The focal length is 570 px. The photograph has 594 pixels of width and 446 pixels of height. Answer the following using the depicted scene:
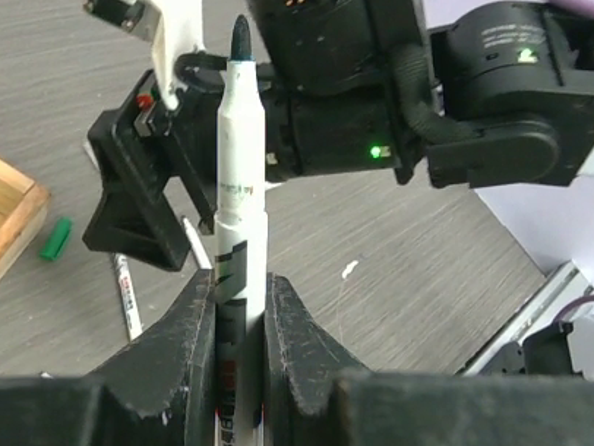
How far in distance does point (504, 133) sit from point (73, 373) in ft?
1.14

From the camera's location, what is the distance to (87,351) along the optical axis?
0.44 metres

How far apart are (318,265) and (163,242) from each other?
0.986 feet

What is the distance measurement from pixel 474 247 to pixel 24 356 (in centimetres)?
54.4

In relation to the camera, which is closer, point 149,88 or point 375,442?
point 375,442

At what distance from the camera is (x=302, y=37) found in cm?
23.3

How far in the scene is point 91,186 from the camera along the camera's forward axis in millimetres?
514

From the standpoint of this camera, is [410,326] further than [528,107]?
Yes

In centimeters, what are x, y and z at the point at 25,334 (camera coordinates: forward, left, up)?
(42.1, 20.7, -8.5)

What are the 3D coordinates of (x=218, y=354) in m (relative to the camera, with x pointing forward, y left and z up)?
(0.114, 0.016, -0.026)

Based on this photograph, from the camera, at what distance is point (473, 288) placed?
0.70 meters

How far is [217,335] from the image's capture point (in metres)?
0.11

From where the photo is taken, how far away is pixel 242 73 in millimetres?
94

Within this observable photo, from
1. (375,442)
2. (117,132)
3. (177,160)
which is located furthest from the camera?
(177,160)

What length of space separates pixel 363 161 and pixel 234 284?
0.19 m

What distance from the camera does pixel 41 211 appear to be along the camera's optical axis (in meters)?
0.43

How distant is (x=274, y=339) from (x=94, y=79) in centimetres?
54.8

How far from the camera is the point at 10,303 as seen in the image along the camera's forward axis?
0.43m

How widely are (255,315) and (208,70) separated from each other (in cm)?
22.5

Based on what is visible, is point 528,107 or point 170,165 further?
point 170,165

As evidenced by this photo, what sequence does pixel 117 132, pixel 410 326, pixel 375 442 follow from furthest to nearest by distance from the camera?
pixel 410 326, pixel 117 132, pixel 375 442

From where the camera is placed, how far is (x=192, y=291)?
12.5 centimetres

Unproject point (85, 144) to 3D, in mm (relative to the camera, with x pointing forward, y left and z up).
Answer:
(530, 201, 75)
